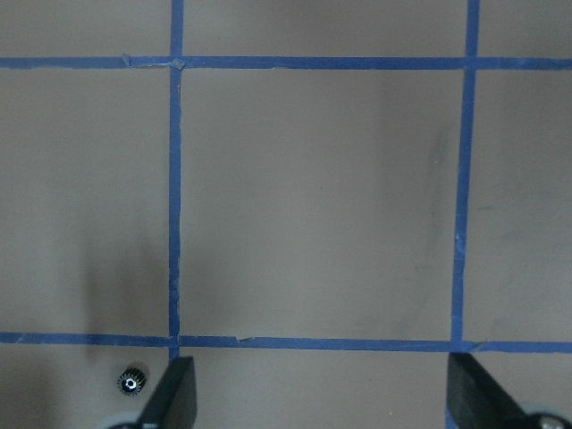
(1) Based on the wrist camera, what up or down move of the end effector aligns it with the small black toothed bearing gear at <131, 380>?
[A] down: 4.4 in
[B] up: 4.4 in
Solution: [A]
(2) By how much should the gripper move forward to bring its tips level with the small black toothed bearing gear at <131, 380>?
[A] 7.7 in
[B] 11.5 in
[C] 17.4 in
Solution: [A]
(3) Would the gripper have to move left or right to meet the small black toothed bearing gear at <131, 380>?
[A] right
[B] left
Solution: [B]
